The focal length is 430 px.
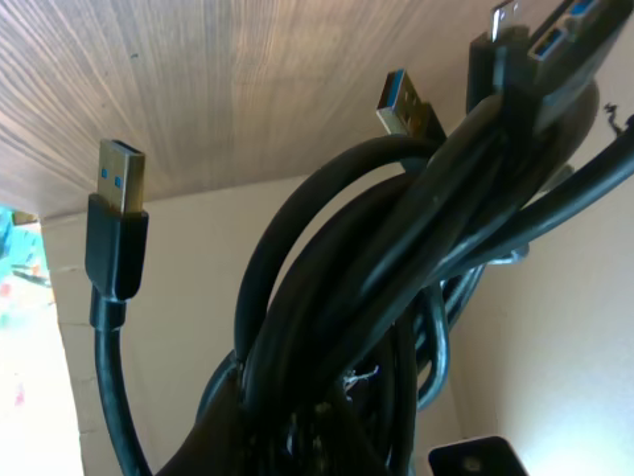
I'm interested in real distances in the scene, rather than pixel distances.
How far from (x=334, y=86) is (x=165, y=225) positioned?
0.519 metres

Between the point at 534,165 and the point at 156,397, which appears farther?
the point at 156,397

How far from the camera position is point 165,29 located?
323mm

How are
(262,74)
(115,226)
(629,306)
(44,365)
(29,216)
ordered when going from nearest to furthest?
(115,226) → (262,74) → (629,306) → (29,216) → (44,365)

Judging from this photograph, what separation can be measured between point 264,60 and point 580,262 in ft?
1.509

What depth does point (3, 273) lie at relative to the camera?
2.110 m

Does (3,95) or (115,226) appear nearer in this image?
(115,226)

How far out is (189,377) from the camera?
0.858 metres

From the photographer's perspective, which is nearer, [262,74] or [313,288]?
[313,288]

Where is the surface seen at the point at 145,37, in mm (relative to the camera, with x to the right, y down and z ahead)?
(-135, -158, 326)

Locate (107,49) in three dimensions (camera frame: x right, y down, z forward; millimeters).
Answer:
(-168, -151, 329)

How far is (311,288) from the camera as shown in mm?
86

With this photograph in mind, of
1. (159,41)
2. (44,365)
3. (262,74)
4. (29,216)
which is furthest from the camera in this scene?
(44,365)

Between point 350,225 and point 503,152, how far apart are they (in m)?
0.038

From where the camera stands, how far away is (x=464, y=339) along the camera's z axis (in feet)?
2.928

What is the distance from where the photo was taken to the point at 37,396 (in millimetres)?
2131

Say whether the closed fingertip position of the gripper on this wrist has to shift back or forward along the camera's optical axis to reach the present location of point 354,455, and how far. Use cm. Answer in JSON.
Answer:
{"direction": "back", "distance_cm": 3.4}

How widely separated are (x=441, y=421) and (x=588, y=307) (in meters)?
0.497

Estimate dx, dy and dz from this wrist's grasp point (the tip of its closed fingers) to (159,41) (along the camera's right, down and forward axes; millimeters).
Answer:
(-119, -193, 241)

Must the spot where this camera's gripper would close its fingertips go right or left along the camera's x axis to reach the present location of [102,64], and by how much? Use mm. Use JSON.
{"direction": "left", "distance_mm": 172}

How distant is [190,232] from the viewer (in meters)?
0.879

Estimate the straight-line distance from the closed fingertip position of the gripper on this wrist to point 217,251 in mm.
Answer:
815

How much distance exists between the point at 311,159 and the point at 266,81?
361mm

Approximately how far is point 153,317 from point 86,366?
0.164 metres

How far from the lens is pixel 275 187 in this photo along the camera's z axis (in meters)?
0.920

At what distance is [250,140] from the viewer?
0.627 metres

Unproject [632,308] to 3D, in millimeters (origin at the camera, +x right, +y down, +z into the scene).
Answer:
(352, 79, 508)
